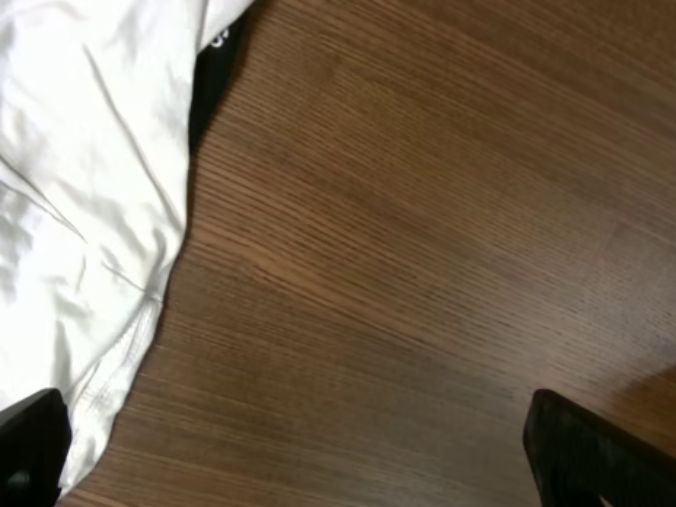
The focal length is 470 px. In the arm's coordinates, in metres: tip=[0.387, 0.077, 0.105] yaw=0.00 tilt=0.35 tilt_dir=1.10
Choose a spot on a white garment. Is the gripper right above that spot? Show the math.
White garment: at (13, 83)
Where the gripper would land: (254, 283)
Gap right in the picture ≈ -0.085 m
Gap up in the picture ≈ 0.078 m
Picture right, in the arm's axes = (cos(yaw), sin(yaw)) = (cos(0.00), sin(0.00)) = (1.000, 0.000)
Picture up, in the arm's axes = (-sin(yaw), cos(yaw)) = (0.000, 1.000)
Move = gap right × picture right + gap up × picture up = -0.085 × (1.000, 0.000) + 0.078 × (0.000, 1.000) = (-0.085, 0.078) m
Target = tip + move = (0.387, 0.077) + (-0.085, 0.078) = (0.302, 0.155) m
Length of the move = √((-0.085)² + 0.078²) = 0.115 m
Lined up (within 0.02 m)? 0.115 ≥ 0.02, so no
